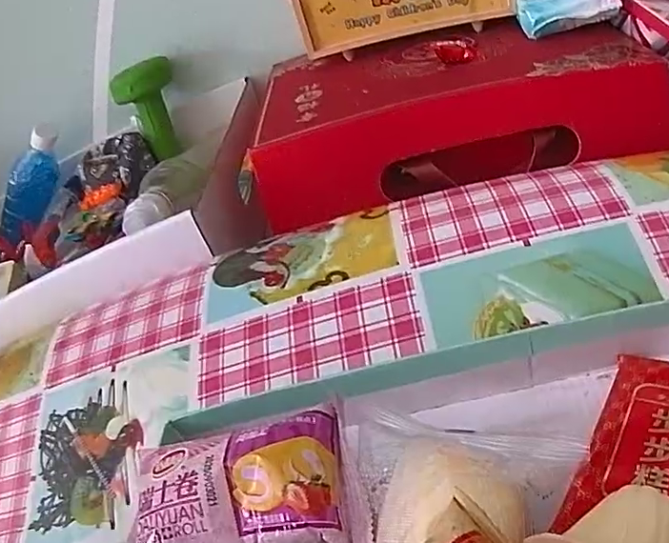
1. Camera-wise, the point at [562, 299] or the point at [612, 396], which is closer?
The point at [612, 396]
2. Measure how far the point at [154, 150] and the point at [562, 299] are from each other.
Roughly 0.523 m
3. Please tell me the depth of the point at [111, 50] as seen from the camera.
Roughly 0.632 m
